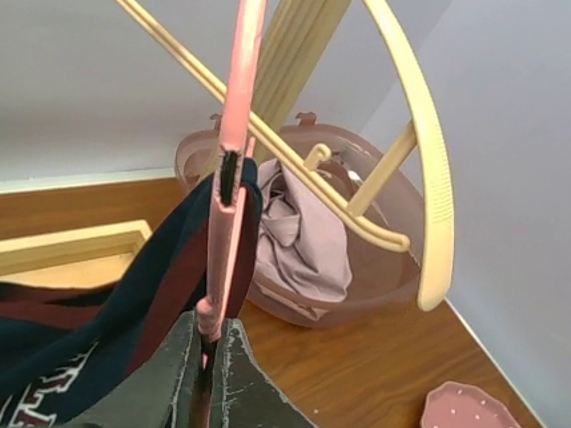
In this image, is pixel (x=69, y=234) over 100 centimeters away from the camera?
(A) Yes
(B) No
B

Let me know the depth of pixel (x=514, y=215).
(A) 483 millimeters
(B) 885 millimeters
B

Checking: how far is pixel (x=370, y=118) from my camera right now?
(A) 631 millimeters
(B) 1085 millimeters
B

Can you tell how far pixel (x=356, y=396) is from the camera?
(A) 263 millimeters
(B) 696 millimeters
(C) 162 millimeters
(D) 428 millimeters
B

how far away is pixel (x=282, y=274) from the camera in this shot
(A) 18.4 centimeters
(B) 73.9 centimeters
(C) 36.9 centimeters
B

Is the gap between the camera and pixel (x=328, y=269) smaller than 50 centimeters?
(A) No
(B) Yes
A

